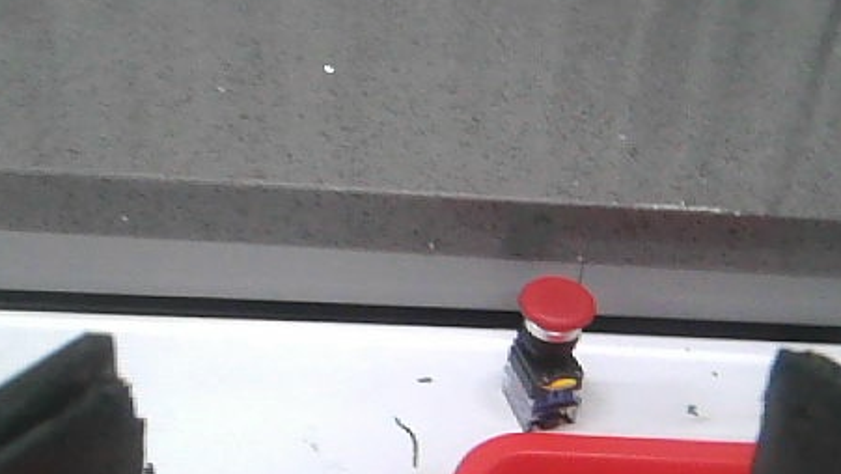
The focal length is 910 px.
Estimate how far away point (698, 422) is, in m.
0.488
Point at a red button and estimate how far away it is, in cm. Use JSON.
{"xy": [554, 303], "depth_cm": 45.2}
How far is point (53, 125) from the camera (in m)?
0.528
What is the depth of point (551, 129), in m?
0.569
